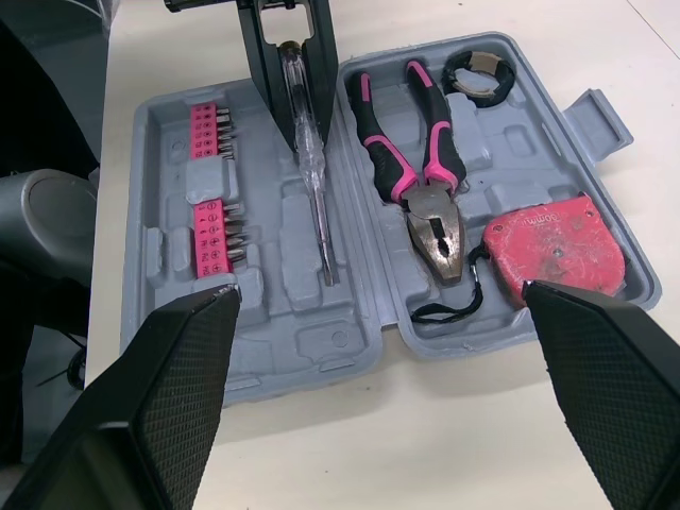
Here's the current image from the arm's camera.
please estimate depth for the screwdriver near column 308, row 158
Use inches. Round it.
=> Looks like 9 in.
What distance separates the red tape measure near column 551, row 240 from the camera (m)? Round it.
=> Around 0.20 m.
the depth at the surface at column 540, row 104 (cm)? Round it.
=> 24 cm.
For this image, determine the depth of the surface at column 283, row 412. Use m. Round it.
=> The depth is 0.20 m.
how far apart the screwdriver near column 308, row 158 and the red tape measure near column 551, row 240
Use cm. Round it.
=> Around 13 cm, point to point.
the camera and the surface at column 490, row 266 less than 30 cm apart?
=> yes
